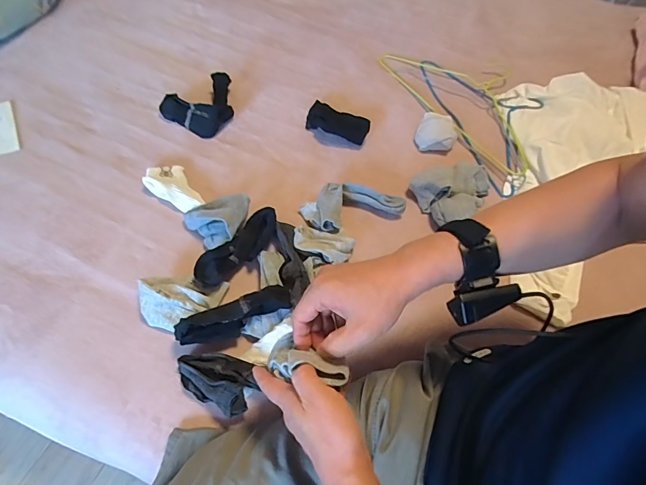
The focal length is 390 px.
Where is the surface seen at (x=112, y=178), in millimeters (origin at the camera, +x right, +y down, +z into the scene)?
(-381, -115, 714)

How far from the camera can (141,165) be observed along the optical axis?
73.6 centimetres

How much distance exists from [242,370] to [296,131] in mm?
497

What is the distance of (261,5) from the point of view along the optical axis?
42.43 inches

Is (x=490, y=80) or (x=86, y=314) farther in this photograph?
(x=490, y=80)

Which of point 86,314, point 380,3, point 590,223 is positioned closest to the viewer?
point 590,223

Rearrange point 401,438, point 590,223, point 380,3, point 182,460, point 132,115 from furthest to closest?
point 380,3
point 132,115
point 182,460
point 401,438
point 590,223

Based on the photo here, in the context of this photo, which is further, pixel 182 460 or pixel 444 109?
pixel 444 109

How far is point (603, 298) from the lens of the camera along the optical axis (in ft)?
2.214

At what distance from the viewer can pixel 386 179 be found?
75.2 cm

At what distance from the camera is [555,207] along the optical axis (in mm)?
382

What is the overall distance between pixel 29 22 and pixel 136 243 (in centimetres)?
69.0

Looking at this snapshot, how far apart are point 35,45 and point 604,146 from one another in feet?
4.001

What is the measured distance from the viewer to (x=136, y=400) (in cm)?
54.1

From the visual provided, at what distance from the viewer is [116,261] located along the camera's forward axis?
0.632 metres

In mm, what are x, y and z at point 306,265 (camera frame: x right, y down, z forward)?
(-27, 37, 624)

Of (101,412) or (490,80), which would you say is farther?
(490,80)

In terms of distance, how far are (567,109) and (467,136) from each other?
21.1 centimetres

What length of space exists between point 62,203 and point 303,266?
43.6 centimetres

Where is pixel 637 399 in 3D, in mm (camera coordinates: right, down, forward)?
(197, 99, 248)

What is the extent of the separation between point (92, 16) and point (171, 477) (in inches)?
41.83

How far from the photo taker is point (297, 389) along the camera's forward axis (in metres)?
0.369

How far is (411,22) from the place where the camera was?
107.7 cm
